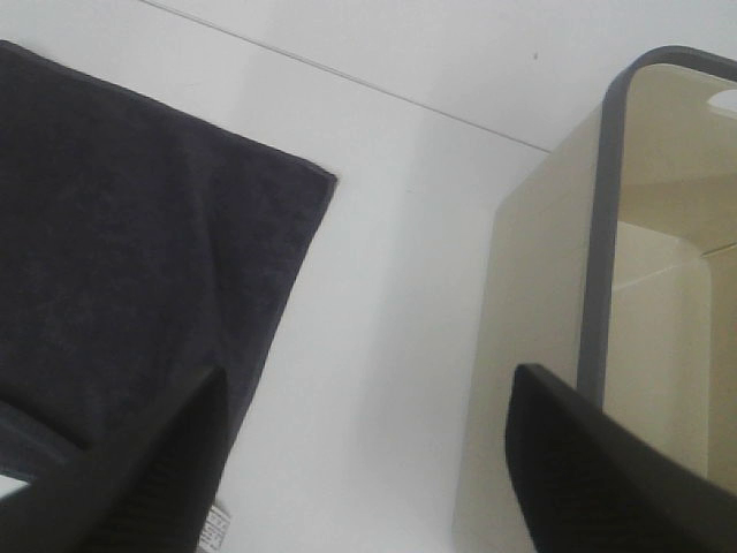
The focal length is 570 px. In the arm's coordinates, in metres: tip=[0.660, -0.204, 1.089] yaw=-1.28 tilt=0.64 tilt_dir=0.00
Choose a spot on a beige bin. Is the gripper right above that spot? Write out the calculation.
Beige bin: at (541, 311)
Spot straight below the gripper: (263, 400)
Error right in the picture ≈ 0.165 m
Error up in the picture ≈ 0.056 m
Picture right, in the arm's axes = (cos(yaw), sin(yaw)) = (cos(-1.28), sin(-1.28)) = (0.287, -0.958)
Picture up, in the arm's axes = (-sin(yaw), cos(yaw)) = (0.958, 0.287)
Move = error right × picture right + error up × picture up = 0.165 × (0.287, -0.958) + 0.056 × (0.958, 0.287) = (0.101, -0.142) m
New position = tip + move = (0.660, -0.204) + (0.101, -0.142) = (0.761, -0.346) m
Distance to move = √(0.101² + (-0.142)²) = 0.174 m
Lined up (within 0.02 m)? 0.174 ≥ 0.02, so no
